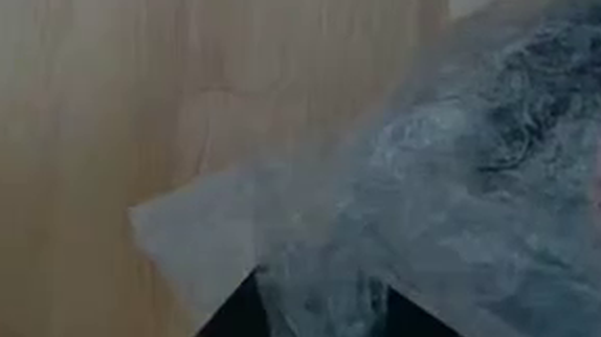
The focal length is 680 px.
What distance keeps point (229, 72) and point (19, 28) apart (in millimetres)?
81

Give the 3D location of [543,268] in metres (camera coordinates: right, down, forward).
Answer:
(0.073, 0.031, 0.215)

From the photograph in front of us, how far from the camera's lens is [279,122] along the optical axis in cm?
23.5

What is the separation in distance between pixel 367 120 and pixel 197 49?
0.064 meters

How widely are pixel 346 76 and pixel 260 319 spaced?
0.164m

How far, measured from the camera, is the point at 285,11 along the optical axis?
9.27 inches

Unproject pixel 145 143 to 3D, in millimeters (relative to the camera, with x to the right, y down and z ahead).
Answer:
(-55, -9, 238)

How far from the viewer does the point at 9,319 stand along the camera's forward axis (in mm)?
238

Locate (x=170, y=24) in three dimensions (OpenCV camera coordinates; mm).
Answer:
(-47, -52, 238)

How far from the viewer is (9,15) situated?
0.793 ft

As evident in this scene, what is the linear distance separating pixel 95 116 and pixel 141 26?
0.119 ft

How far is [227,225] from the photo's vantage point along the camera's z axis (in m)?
0.233

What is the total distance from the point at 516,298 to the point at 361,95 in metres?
0.081

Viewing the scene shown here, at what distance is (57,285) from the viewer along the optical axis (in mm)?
238

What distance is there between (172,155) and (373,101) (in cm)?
7.2

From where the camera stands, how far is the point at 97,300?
0.237 metres

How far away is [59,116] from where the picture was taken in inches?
9.44

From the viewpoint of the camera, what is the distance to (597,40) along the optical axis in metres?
0.220
